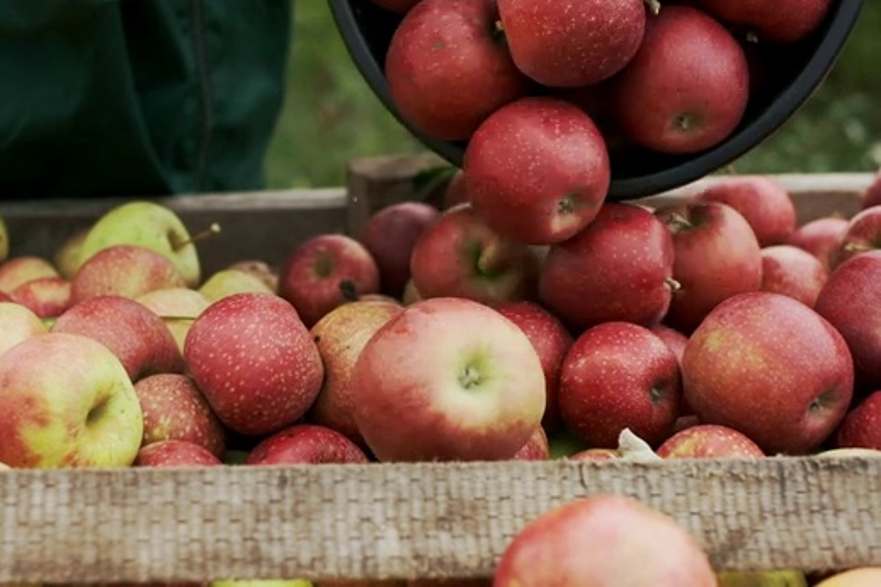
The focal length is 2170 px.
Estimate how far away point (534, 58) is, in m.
0.986
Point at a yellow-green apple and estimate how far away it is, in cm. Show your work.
Position in the image: (448, 385)
Edges: (352, 392), (543, 376)
Size in the image = sqrt((543 - 352)^2 + (392 - 376)^2) = 192 px
Actual size ≈ 8.0 cm
Distance = focal length * actual size / size in the image = 2170 * 8.0 / 192 = 90.4 cm
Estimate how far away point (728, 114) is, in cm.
102.4
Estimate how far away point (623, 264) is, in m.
1.023
